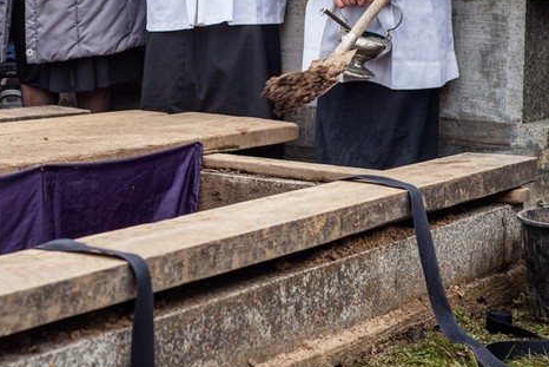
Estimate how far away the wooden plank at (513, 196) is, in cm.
419.5
